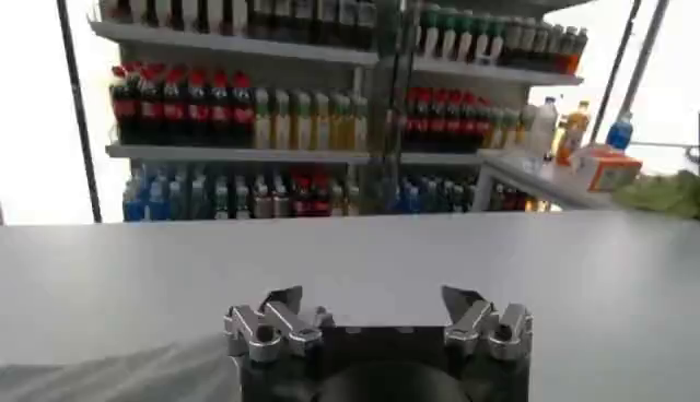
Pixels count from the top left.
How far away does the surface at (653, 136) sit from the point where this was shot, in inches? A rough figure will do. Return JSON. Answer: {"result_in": 104}
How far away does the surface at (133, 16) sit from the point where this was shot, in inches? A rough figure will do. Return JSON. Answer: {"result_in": 42}
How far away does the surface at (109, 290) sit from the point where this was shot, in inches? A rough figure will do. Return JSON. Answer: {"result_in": 15}
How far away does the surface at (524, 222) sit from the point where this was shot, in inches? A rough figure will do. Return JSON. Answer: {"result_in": 27}
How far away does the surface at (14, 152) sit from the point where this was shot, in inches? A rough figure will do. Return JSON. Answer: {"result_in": 64}
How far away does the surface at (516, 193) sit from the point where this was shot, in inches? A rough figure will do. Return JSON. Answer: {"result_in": 66}
